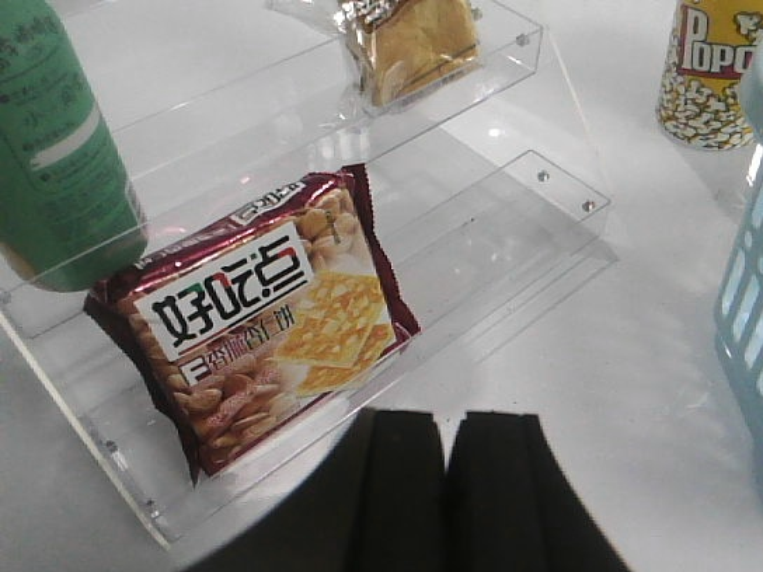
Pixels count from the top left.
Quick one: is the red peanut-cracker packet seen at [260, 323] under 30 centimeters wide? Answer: yes
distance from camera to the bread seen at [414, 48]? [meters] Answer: 0.401 meters
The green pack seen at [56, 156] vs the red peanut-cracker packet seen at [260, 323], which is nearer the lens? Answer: the green pack
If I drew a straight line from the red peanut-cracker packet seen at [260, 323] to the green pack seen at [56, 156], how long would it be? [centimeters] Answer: 11.0 centimeters
